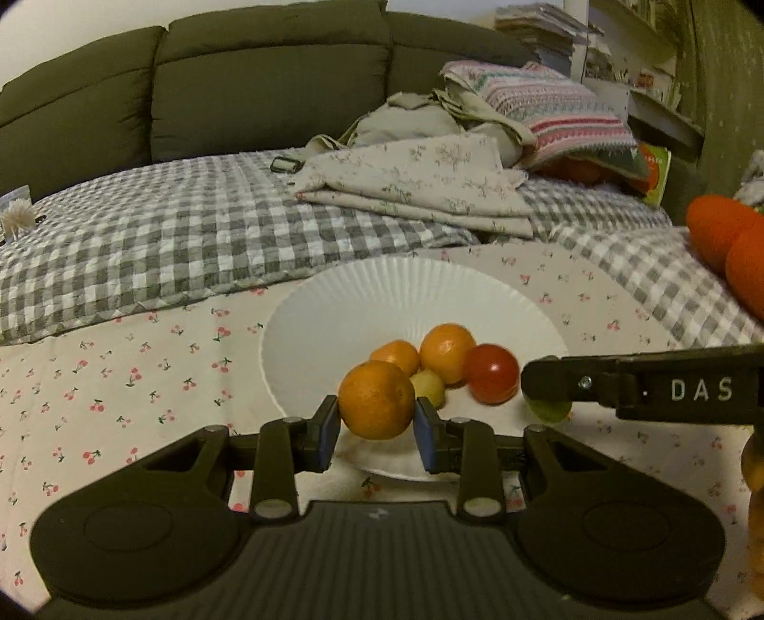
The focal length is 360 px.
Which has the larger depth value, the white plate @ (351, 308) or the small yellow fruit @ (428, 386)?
white plate
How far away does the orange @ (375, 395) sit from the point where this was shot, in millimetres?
146
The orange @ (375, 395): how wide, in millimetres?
33
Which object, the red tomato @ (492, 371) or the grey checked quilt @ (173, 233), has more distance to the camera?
grey checked quilt
